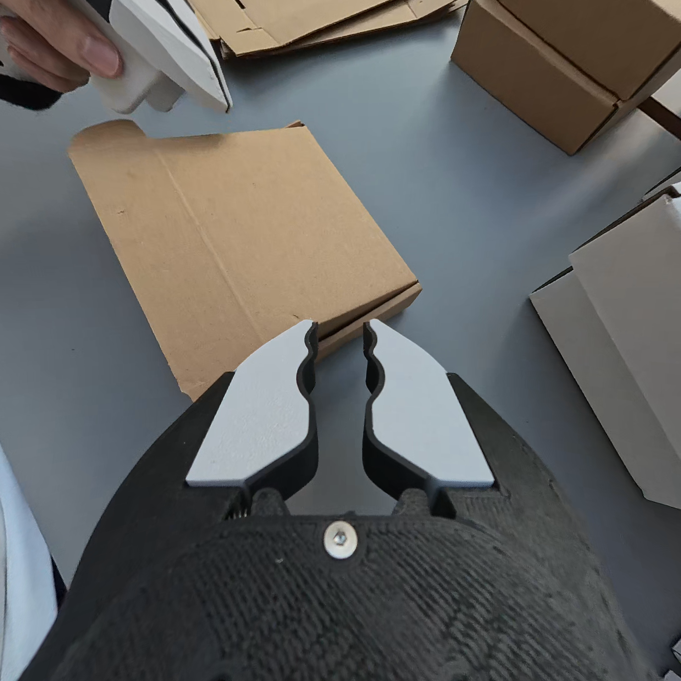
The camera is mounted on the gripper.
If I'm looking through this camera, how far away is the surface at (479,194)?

Around 24.2 centimeters.

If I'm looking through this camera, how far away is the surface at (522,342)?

Around 21.2 centimeters.

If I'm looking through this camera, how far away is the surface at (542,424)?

Around 19.9 centimeters.

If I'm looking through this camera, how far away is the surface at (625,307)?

Around 14.4 centimeters.

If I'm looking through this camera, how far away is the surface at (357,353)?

Around 21.3 centimeters.

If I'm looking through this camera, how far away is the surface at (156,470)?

Around 6.5 centimeters.

